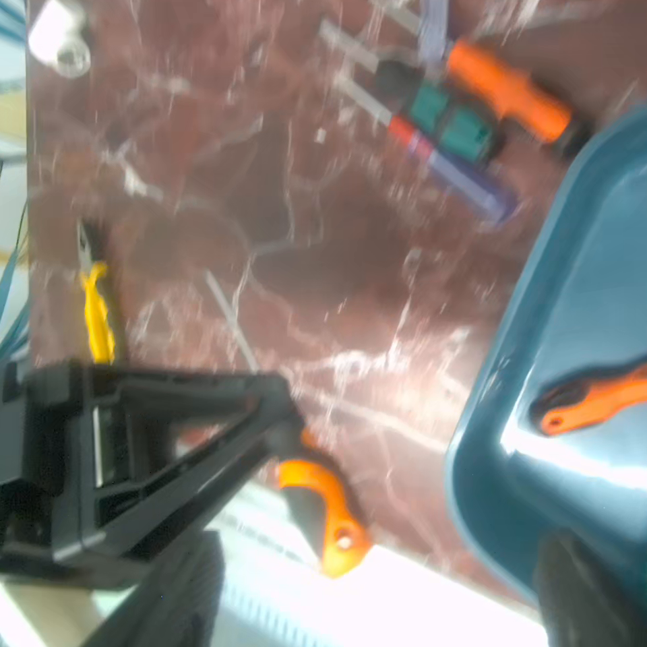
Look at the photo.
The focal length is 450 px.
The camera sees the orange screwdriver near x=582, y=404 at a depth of 26 centimetres.
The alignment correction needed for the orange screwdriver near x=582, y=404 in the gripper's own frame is 12 centimetres to the right and 8 centimetres down.
